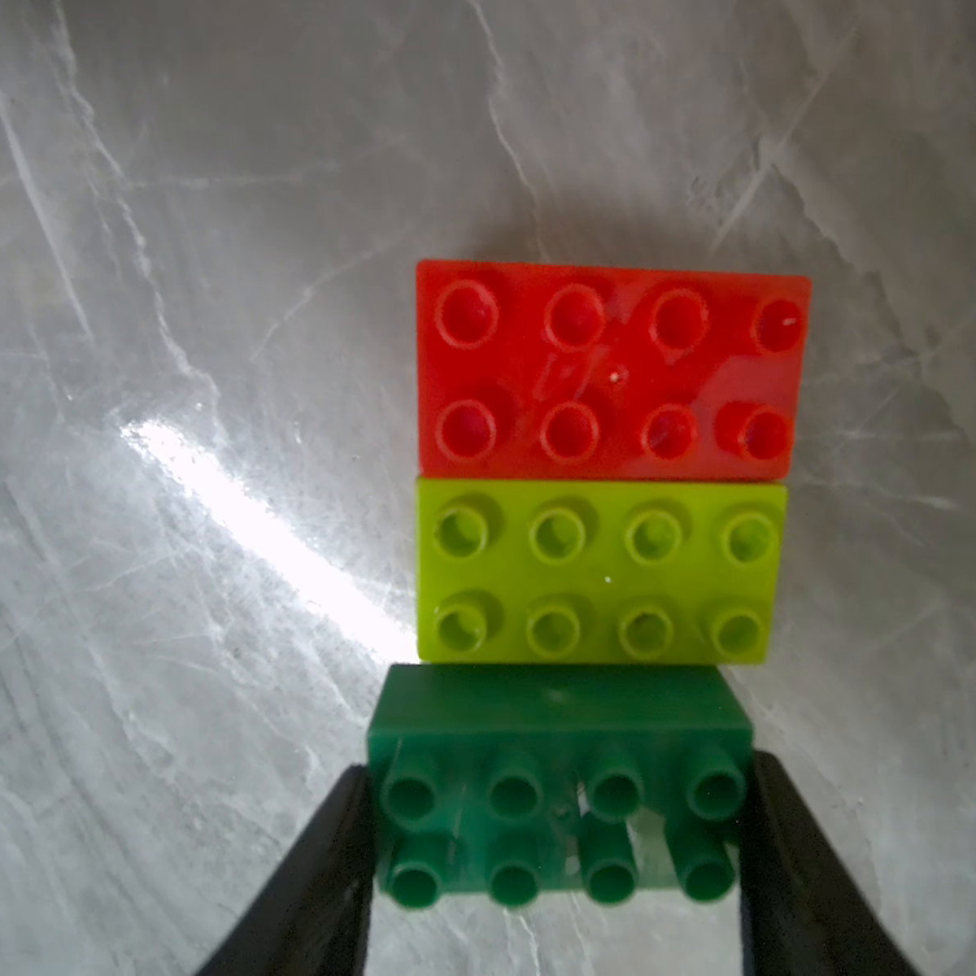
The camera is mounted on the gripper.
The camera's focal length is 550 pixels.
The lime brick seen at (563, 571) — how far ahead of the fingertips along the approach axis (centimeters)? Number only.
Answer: 1.6
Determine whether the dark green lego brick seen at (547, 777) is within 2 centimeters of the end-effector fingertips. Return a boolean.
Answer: True
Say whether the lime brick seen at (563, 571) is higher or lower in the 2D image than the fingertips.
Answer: Higher
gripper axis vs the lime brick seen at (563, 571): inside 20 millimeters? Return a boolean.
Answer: False
